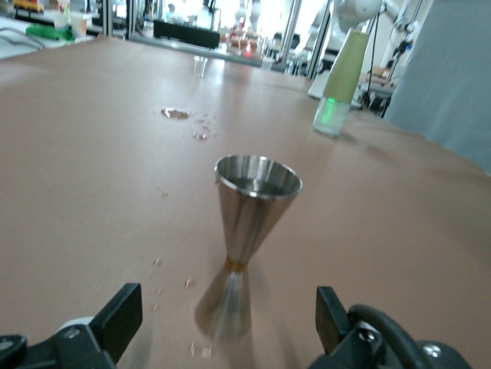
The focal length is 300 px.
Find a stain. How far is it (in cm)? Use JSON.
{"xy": [176, 114], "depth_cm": 62.4}
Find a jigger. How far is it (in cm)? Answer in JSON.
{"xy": [247, 231], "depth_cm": 16.3}
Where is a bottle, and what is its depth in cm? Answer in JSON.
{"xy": [342, 83], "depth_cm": 67.4}
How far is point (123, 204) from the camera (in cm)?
31.0
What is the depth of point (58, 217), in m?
0.271
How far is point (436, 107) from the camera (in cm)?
160.4
